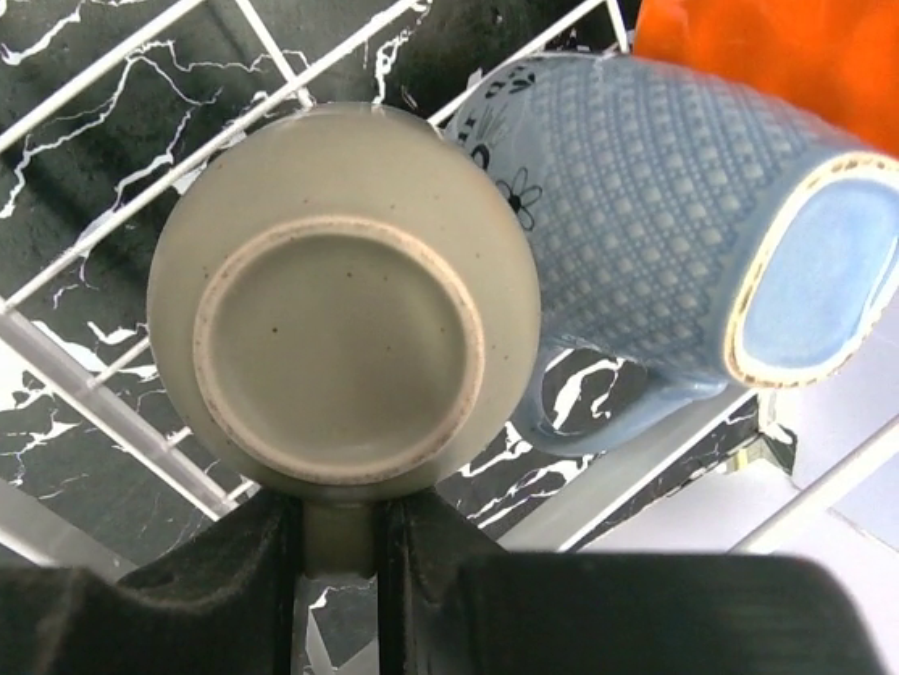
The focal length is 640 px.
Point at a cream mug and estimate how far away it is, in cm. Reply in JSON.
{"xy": [344, 293], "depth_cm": 8.8}
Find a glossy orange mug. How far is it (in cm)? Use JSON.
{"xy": [819, 47], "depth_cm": 12.9}
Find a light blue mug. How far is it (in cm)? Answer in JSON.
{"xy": [714, 230], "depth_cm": 10.9}
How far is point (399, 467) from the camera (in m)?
0.097
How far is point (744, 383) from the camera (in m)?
0.115
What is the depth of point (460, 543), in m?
0.084
